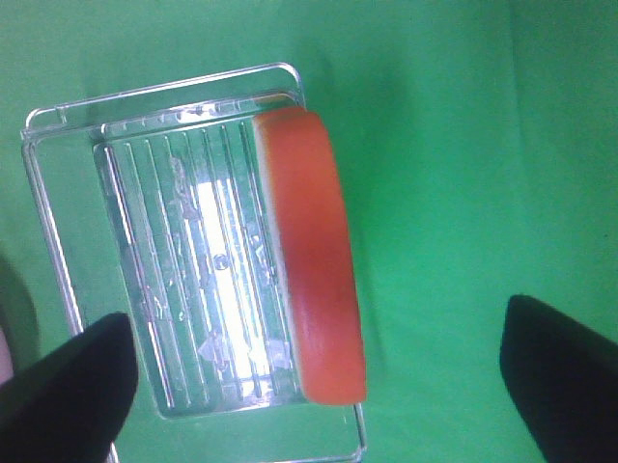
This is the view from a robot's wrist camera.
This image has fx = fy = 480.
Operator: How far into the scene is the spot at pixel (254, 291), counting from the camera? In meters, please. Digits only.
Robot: 0.29
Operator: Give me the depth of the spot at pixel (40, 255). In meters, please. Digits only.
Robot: 0.29
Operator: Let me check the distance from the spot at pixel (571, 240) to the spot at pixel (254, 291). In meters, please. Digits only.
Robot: 0.18
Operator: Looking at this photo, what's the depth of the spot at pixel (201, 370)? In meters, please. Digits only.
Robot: 0.29
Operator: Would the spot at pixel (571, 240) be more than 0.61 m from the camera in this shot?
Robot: No.
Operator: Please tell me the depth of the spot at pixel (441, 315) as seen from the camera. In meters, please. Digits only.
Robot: 0.28
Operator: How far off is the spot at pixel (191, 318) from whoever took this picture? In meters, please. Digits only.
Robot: 0.29
